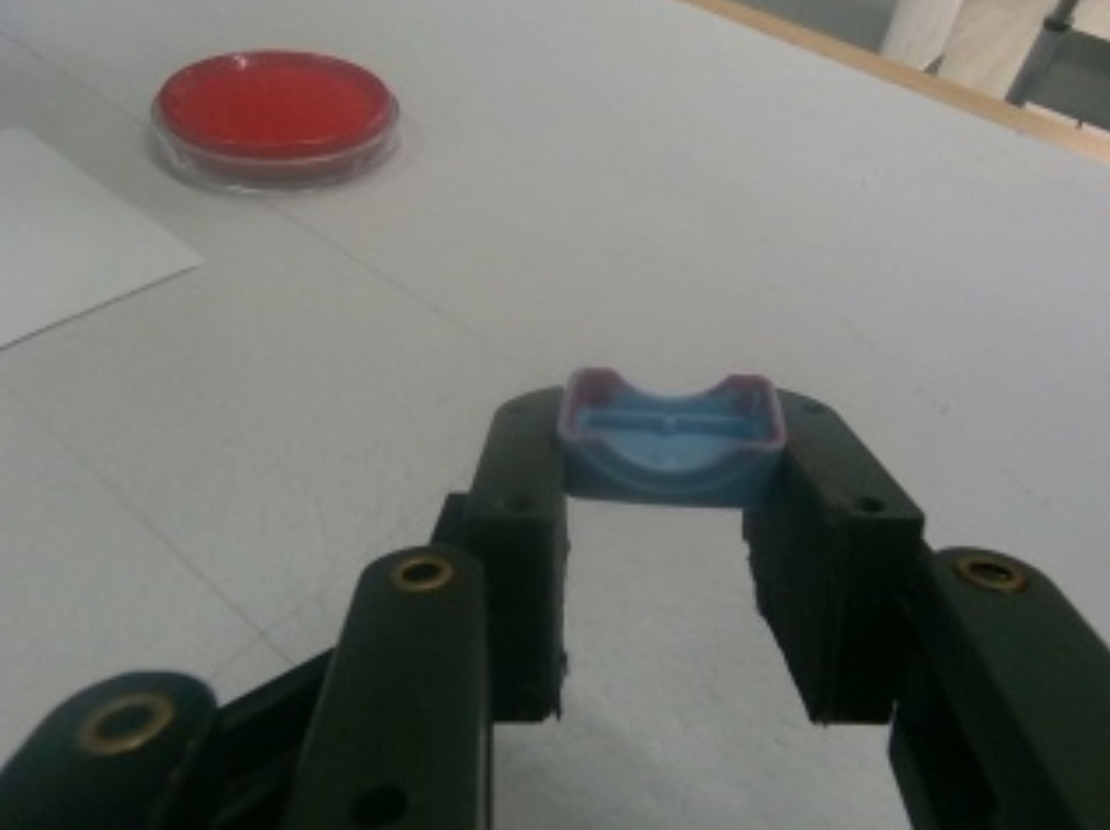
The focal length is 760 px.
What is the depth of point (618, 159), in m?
0.291
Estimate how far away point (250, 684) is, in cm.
13.6
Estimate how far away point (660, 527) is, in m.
0.173
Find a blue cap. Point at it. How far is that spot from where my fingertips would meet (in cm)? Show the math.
Where the fingertips would meet: pixel (650, 453), depth ≈ 11.2 cm
Blue cap: pixel (663, 443), depth ≈ 8.0 cm
Forward = object depth - fingertip depth = 8.0 - 11.2 = -3.2 cm
Right of the fingertips ≈ -0.1 cm
Down from the fingertips ≈ -0.3 cm
Distance = sqrt(forward^2 + right^2 + down^2) = sqrt((-3.2)^2 + (-0.1)^2 + (-0.3)^2) = 3.2 cm
